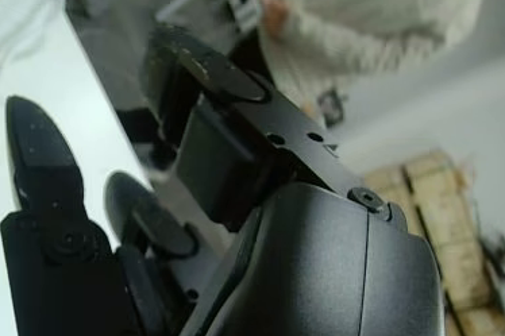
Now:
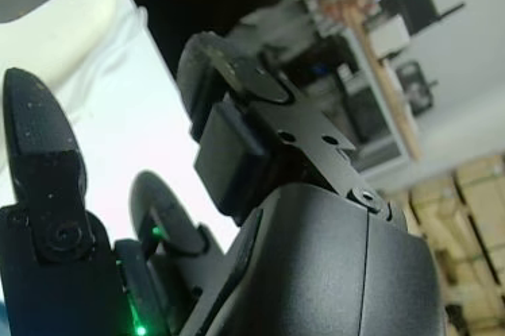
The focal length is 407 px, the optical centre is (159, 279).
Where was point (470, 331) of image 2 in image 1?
hidden
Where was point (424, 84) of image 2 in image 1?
[336, 98]
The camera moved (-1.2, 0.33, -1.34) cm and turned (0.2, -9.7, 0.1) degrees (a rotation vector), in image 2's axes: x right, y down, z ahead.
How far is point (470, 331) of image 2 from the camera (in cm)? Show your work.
In image 1: hidden, so can't triangulate
Depth by eye: about 256.7 cm
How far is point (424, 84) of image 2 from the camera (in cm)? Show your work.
In image 1: (336, 98)
Lens distortion: small
Without the rotation = (336, 98) rotated by (-0.2, 9.7, -0.1) degrees = (425, 82)
Shift in y = 82 - 84 = -2 px, too small to triangulate
Depth by eye: about 273.2 cm
